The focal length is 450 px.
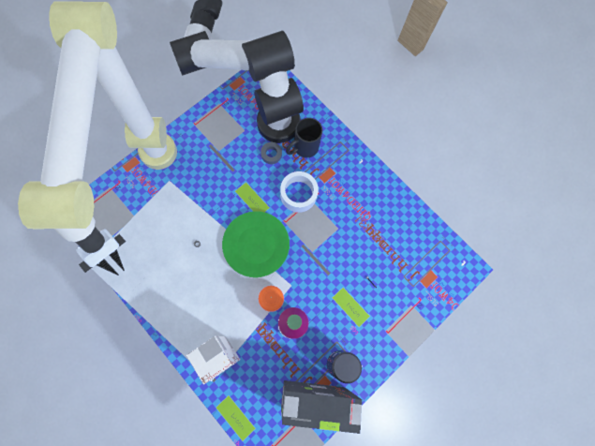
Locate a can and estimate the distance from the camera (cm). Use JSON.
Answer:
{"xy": [344, 366], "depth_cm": 100.2}

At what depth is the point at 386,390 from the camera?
1727mm

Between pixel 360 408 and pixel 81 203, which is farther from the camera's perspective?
pixel 360 408

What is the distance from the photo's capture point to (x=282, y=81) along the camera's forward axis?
1080 mm

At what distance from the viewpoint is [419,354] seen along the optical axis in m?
1.764

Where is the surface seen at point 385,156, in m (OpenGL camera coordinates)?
(0.385, 0.294, -1.962)

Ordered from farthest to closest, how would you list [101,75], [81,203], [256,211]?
[256,211] > [101,75] > [81,203]

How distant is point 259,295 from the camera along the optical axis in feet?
3.652

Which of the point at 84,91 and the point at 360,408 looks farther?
the point at 360,408

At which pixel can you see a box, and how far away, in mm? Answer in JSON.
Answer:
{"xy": [213, 358], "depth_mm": 908}

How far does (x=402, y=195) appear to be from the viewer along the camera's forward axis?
123.5cm

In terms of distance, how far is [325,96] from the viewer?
79.55 inches

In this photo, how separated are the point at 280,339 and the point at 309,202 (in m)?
0.352

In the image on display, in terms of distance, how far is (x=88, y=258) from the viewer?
0.810 meters

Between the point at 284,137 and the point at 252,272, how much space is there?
1.240 feet

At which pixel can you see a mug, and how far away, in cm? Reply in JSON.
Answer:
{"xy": [306, 133], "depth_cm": 125.1}

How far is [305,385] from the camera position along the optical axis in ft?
3.401

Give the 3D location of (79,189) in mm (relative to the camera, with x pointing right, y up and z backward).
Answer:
(-339, 52, -686)

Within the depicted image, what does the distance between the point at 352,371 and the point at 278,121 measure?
64.3 centimetres

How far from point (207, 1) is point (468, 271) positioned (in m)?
1.015
